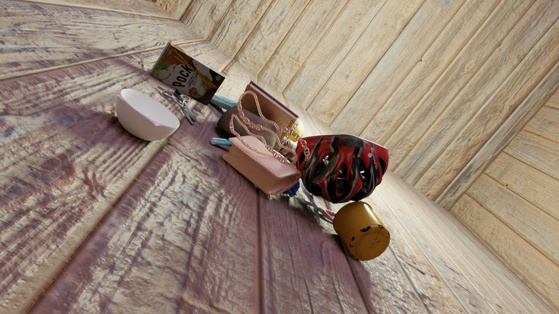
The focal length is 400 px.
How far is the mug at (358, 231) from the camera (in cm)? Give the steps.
Edge pixels: (343, 206), (378, 256)
Real span parallel to the image plane: about 13.7 cm
Span in pixels = sqrt((378 - 343)^2 + (256 - 206)^2) = 61 px
Depth = focal length * real span / span in pixels = 400 * 13.7 / 61 = 89.8 cm
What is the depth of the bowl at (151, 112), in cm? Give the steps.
Edge pixels: (116, 94), (175, 130)
Real span parallel to the image plane: about 12.2 cm
Span in pixels = sqrt((175 - 116)^2 + (130 - 94)^2) = 69 px
Depth = focal length * real span / span in pixels = 400 * 12.2 / 69 = 70.7 cm
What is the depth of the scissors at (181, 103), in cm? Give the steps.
Edge pixels: (160, 86), (198, 125)
Real span parallel to the image plane: about 13.4 cm
Span in pixels = sqrt((198 - 160)^2 + (125 - 86)^2) = 54 px
Depth = focal length * real span / span in pixels = 400 * 13.4 / 54 = 99.3 cm
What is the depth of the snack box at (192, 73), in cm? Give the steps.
Edge pixels: (158, 58), (215, 93)
Real span parallel to the image plane: about 19.2 cm
Span in pixels = sqrt((215 - 158)^2 + (93 - 58)^2) = 67 px
Depth = focal length * real span / span in pixels = 400 * 19.2 / 67 = 114.6 cm
